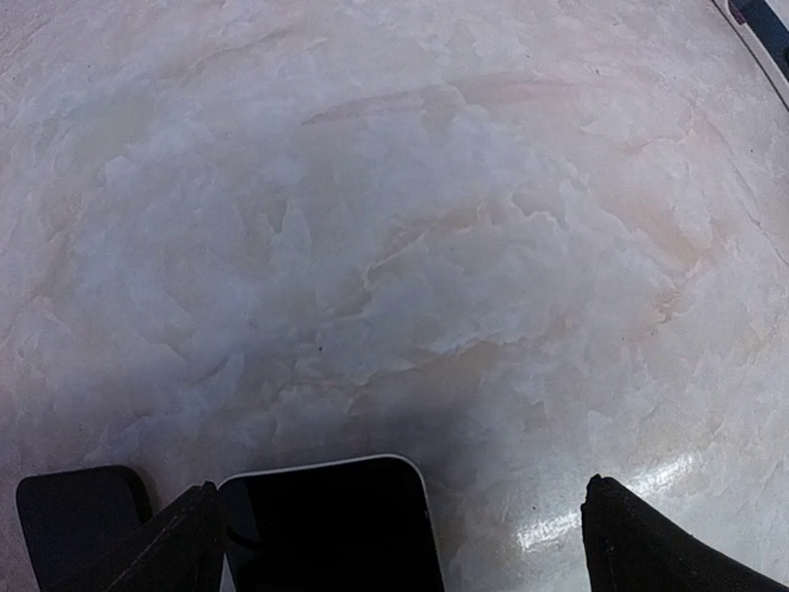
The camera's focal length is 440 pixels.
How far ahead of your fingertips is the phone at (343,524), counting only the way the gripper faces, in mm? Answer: About 18 millimeters.
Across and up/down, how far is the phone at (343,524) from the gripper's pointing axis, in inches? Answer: 0.7 inches left / 1.3 inches down.
